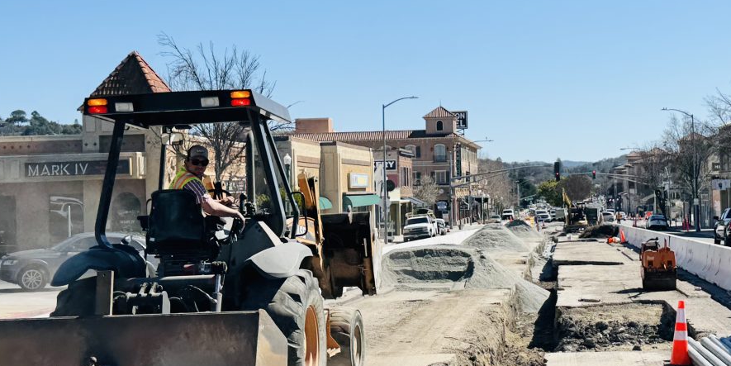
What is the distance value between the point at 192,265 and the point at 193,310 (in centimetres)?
36

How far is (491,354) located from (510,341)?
3.57 meters

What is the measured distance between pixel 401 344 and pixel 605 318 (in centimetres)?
557

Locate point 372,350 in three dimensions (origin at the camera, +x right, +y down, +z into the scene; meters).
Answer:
(0.09, 2.32, 12.49)

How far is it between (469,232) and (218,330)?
61.6m

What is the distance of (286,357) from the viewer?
6454mm

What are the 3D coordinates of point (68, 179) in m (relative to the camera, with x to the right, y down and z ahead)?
(-11.61, -0.13, 36.14)

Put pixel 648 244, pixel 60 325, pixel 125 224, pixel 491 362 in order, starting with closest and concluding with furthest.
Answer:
pixel 60 325 < pixel 491 362 < pixel 648 244 < pixel 125 224

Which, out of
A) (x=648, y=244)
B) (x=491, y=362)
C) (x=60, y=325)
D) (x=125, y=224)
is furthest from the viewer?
(x=125, y=224)

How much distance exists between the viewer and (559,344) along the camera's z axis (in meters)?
15.8

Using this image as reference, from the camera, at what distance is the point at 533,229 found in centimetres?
7006

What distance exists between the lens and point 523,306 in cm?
2302

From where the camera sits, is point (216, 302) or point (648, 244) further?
point (648, 244)

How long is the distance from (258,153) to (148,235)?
136 centimetres

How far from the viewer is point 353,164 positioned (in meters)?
58.0

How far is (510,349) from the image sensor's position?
16499 mm

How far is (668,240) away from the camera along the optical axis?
30.5m

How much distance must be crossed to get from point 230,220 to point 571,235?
67.2m

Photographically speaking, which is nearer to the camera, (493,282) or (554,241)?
(493,282)

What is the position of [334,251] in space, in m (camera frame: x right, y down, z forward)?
(-0.34, 0.75, 9.91)

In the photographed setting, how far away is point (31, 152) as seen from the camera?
38124mm

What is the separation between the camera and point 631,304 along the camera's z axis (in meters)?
18.3

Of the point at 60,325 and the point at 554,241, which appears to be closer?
the point at 60,325
